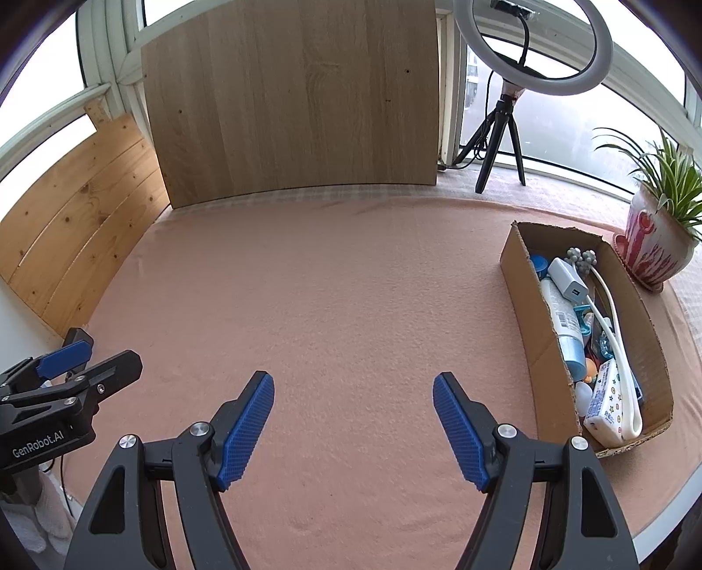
I want to know how far the point at (574, 404) is from the camera.
Answer: about 13.5 centimetres
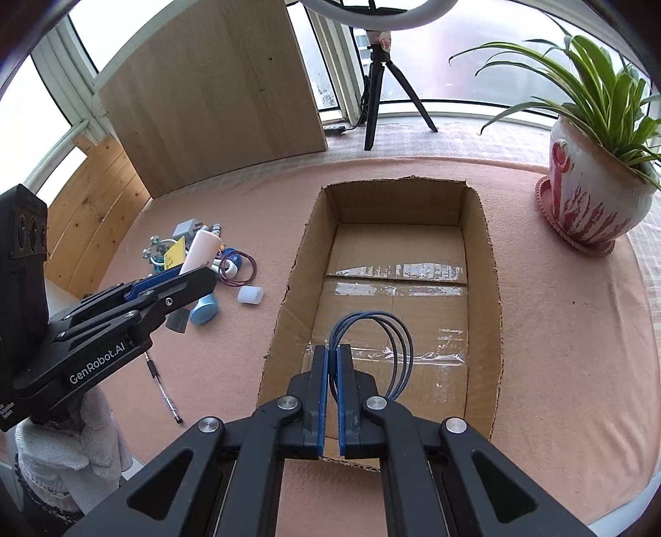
I want to know how far the point at (124, 265) is from the camera.
Answer: about 46.1 centimetres
